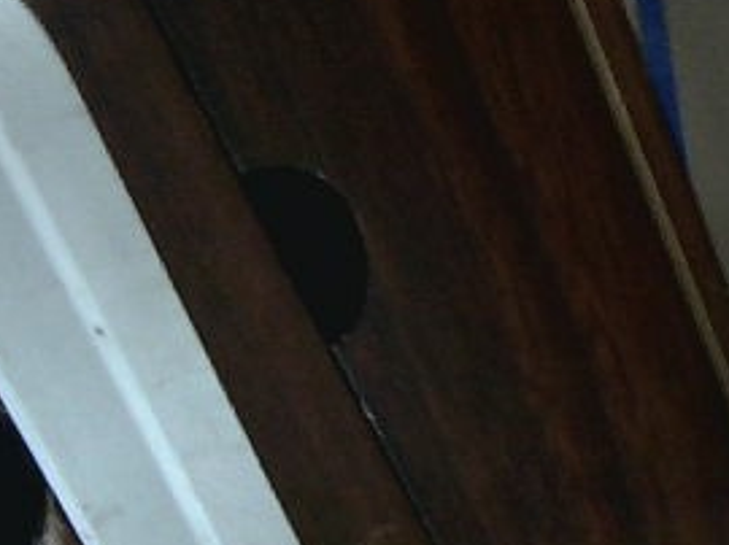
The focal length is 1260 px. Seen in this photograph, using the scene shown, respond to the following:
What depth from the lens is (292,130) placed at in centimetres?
24.9

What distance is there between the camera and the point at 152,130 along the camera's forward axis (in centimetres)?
23.4

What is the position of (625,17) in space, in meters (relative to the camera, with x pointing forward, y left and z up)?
(0.298, -0.062, 0.061)

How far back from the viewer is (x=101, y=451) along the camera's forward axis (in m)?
0.207

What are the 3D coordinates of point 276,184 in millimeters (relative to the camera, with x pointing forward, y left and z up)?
(248, 17, 17)

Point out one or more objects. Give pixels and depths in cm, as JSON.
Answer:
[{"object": "white bar handle", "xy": [66, 333], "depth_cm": 20.2}]

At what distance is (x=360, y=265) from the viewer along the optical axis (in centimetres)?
25.9

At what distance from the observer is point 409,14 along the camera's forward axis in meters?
0.264

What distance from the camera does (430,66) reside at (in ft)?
0.878

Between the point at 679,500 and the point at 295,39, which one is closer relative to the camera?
the point at 295,39

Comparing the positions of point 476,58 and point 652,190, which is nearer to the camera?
point 476,58

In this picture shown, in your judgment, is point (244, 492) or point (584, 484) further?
point (584, 484)

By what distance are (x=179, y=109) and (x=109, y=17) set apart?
2.0 cm

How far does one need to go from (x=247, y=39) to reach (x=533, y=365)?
3.87 inches

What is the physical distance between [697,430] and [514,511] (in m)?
0.064

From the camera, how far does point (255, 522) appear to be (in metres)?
0.209

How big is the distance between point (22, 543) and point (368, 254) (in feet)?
0.282

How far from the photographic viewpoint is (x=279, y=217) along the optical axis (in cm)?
24.8
